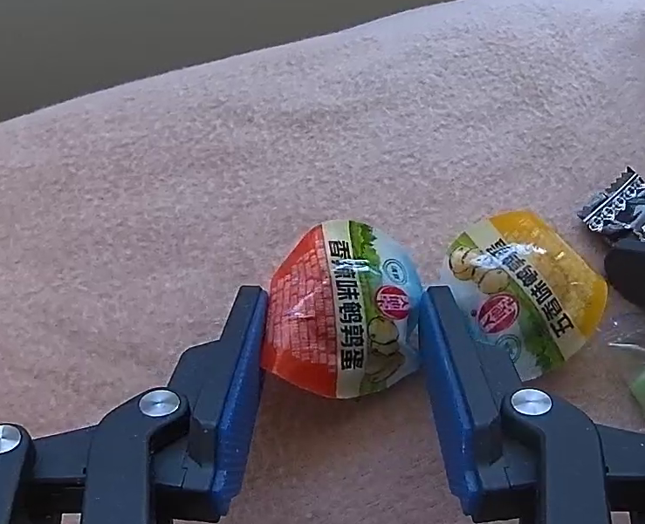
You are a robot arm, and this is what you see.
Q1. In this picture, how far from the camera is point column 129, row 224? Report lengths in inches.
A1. approx. 5.6 inches

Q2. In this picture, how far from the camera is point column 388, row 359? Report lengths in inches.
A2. approx. 4.4 inches

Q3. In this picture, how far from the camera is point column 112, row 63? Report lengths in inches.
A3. approx. 21.9 inches

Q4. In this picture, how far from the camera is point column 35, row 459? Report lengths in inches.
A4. approx. 2.7 inches

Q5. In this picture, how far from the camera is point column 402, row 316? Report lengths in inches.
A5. approx. 4.5 inches

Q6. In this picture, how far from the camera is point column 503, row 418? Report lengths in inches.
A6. approx. 3.0 inches

